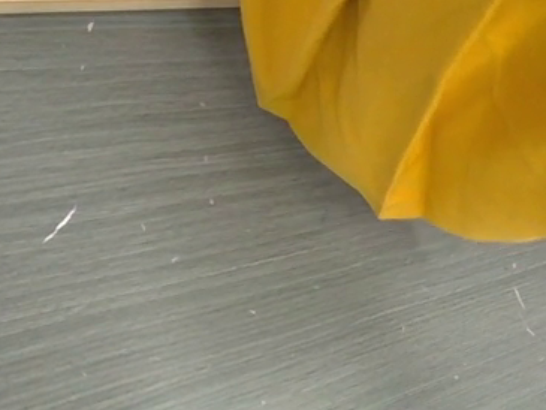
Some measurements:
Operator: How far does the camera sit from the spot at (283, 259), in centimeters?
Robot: 39.0
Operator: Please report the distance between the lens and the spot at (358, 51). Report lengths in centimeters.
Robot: 26.2
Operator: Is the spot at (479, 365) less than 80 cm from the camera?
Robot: Yes
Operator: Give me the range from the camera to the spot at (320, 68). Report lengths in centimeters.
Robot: 29.1
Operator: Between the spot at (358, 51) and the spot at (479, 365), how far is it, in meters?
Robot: 0.257
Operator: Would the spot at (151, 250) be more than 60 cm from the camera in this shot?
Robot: No
